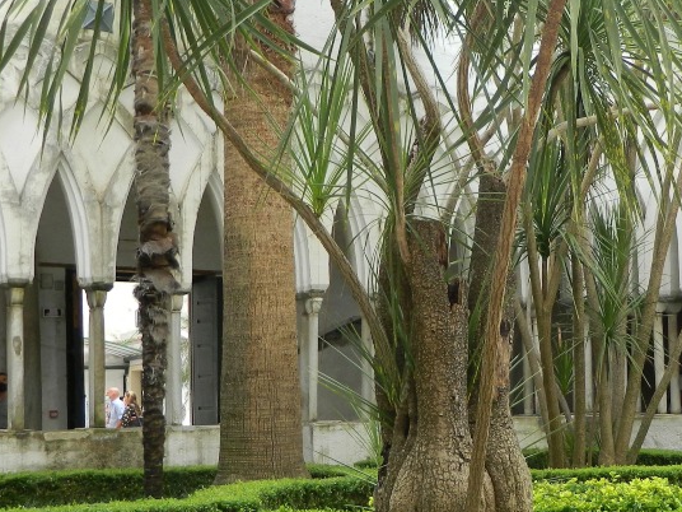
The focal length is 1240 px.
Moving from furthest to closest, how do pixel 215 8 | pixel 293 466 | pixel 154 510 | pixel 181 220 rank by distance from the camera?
pixel 181 220 → pixel 293 466 → pixel 154 510 → pixel 215 8

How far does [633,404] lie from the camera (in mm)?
10110

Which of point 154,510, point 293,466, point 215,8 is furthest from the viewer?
point 293,466

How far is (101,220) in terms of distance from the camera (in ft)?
41.5

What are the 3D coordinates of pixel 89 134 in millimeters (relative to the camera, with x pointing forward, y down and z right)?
(12782, -1215, -2501)

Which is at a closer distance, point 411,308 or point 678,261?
point 411,308

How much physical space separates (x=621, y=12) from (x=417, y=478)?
1.95 meters

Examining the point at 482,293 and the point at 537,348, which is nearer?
the point at 482,293

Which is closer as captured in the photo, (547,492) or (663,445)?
(547,492)

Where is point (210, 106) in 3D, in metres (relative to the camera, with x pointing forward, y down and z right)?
(4.53, -0.54, -0.46)

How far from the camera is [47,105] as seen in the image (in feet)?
15.2

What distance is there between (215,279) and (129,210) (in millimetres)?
1606

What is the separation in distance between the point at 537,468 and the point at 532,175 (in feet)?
21.9

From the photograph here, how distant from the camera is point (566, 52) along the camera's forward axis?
4833mm

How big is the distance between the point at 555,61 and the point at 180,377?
9021 mm

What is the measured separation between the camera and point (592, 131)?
811cm

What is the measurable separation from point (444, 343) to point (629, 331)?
335 inches

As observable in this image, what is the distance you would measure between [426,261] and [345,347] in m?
13.3

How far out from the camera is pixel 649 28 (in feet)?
12.2

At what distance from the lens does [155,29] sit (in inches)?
170

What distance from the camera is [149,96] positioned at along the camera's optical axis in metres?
9.01

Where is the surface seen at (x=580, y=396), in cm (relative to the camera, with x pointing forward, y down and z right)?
(994, 115, 196)

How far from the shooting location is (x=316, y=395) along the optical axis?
15.4 metres
